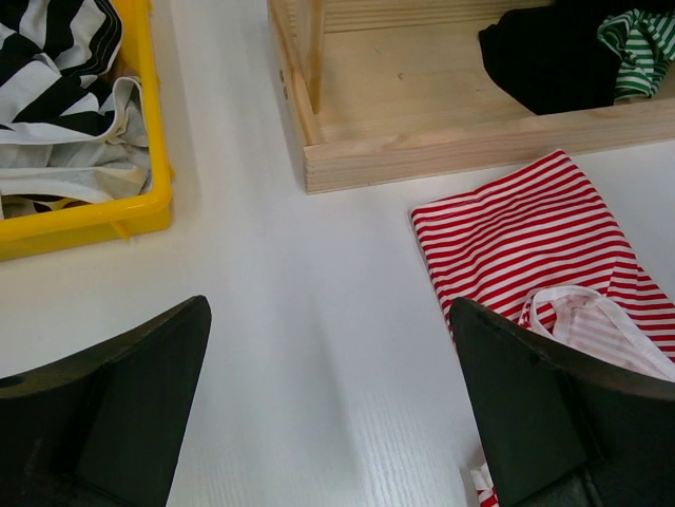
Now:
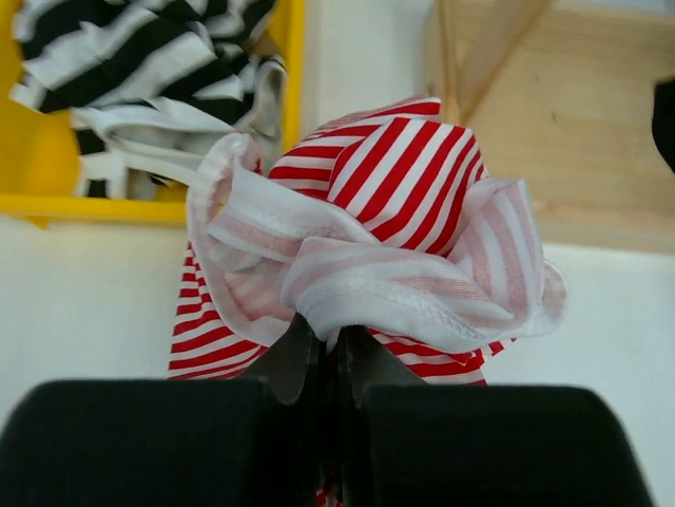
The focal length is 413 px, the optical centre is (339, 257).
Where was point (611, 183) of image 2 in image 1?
[462, 116]
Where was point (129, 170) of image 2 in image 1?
[3, 198]
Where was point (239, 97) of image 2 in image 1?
[99, 111]
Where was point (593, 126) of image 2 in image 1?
[435, 76]
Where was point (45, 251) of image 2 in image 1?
out of view
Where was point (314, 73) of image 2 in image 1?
[180, 90]
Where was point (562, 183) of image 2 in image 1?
[420, 125]
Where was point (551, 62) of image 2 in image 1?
[387, 36]
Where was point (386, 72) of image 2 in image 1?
[245, 75]
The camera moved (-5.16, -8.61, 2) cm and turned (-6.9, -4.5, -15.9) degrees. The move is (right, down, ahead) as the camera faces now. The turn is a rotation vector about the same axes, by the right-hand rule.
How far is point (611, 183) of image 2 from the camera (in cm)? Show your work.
Match in image 1: (462, 116)
Lens distortion: small
With the camera's turn undone = (462, 116) rotated by (6.9, 4.5, 15.9) degrees = (549, 101)
Parallax in y = 101 - 183 = -82 px
Pixels from centre = 101 - 257 = -156 px
Depth = (focal length * move down - pixels from centre * move ahead) / parallax = (413 * (-8.61) - (-156) * 2) / (-82) = (-3555.93 - (-312)) / (-82) = -3243.93 / (-82) = 39.6 cm
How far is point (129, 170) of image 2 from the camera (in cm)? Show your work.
Match in image 1: (3, 198)
Lens distortion: small
With the camera's turn undone = (3, 198) rotated by (6.9, 4.5, 15.9) degrees = (77, 67)
Parallax in y = 67 - 170 = -103 px
Pixels from centre = 67 - 257 = -190 px
Depth = (focal length * move down - pixels from centre * move ahead) / parallax = (413 * (-8.61) - (-190) * 2) / (-103) = (-3555.93 - (-380)) / (-103) = -3175.93 / (-103) = 30.8 cm
